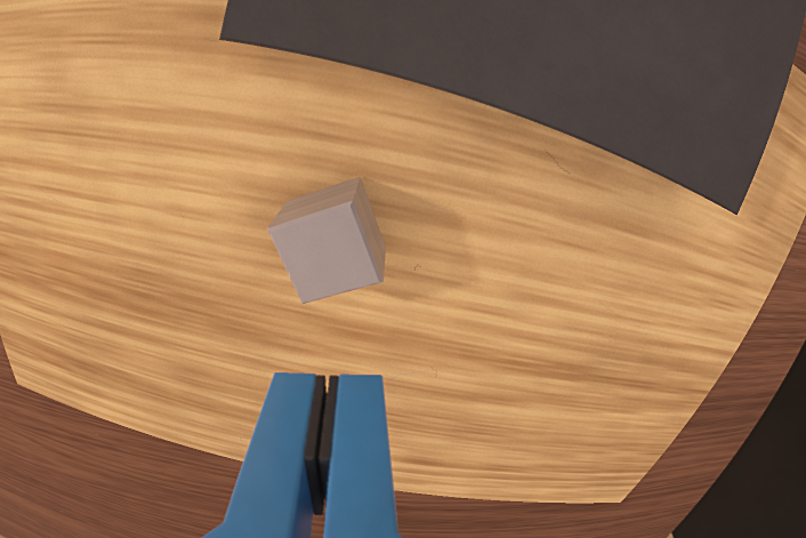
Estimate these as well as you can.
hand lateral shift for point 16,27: Left by 14.3 centimetres
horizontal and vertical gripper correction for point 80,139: Left by 11.1 centimetres, up by 5.4 centimetres
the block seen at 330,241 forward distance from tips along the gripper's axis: 5.0 centimetres
